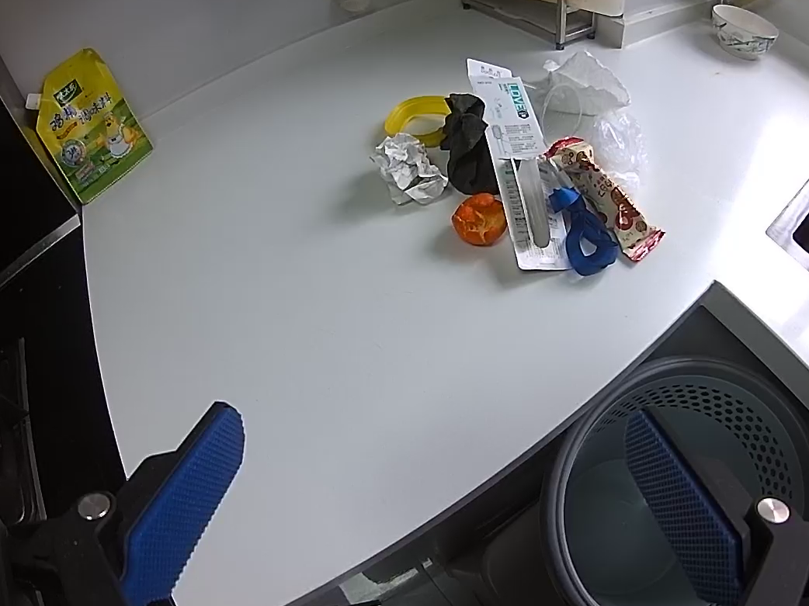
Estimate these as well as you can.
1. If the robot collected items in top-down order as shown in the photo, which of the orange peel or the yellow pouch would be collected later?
the orange peel
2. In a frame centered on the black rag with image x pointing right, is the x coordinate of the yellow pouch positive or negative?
negative
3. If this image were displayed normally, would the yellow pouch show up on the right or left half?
left
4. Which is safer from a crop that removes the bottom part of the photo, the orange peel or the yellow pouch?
the yellow pouch
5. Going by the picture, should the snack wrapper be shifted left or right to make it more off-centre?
right
